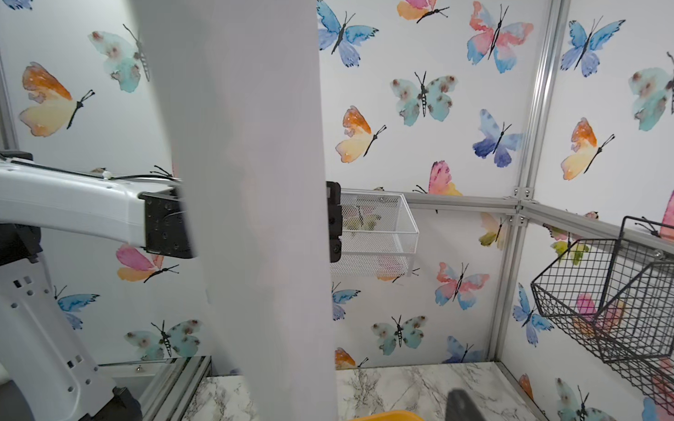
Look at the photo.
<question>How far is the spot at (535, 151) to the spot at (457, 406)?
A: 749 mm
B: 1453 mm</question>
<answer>A</answer>
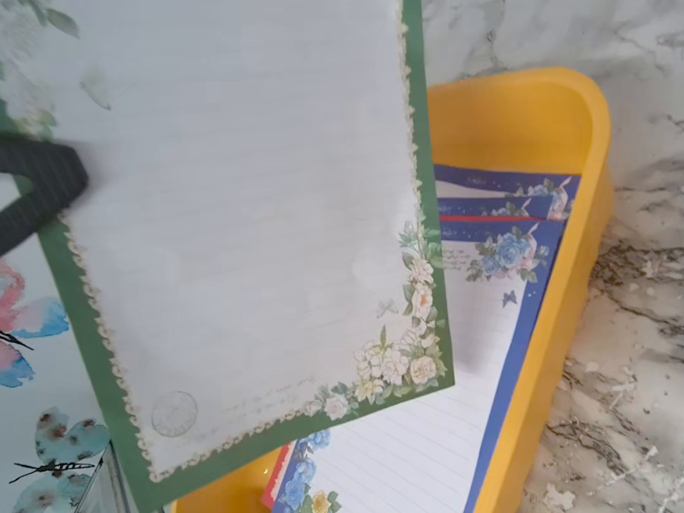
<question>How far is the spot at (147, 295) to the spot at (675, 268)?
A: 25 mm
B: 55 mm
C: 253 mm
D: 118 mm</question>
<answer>C</answer>
